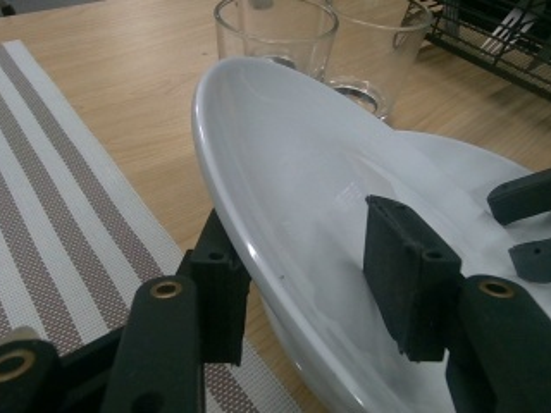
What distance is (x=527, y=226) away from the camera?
0.718 ft

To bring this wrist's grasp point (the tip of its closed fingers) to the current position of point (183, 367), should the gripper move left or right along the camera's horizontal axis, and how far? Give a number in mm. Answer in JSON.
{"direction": "left", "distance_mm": 21}

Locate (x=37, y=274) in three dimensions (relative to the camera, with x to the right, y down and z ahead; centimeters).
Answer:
(-11.9, 3.4, 18.3)

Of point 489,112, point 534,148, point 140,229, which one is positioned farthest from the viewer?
point 489,112

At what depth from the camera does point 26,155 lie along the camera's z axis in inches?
9.37

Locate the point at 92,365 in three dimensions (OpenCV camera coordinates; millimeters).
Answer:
(-31, 27, 63)

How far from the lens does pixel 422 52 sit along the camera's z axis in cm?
40.0

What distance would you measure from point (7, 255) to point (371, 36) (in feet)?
0.779

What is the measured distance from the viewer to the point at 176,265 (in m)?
0.195

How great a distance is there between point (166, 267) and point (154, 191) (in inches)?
2.22

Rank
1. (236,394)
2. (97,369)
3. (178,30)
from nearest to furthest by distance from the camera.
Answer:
1. (97,369)
2. (236,394)
3. (178,30)

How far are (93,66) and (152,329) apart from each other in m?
0.325

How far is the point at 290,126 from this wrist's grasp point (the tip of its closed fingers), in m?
0.078

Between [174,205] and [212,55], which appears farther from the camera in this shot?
[212,55]

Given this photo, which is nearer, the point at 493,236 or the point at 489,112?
the point at 493,236

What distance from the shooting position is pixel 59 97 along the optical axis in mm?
283

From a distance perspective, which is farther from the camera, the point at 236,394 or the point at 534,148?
the point at 534,148

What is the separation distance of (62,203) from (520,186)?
0.258 m

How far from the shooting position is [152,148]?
25.5 centimetres

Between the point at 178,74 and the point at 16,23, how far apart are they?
0.183 meters

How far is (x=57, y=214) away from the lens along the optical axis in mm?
209

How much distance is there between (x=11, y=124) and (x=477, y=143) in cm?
34.8

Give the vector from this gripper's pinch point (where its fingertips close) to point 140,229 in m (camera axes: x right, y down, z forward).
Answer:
(-0.084, 0.006, 0.095)

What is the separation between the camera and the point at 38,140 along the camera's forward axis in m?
0.248

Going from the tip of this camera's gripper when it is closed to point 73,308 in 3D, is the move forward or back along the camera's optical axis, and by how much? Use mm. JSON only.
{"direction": "forward", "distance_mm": 60}

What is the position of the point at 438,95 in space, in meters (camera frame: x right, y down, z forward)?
(0.149, -0.102, 0.343)

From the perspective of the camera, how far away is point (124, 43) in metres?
0.350
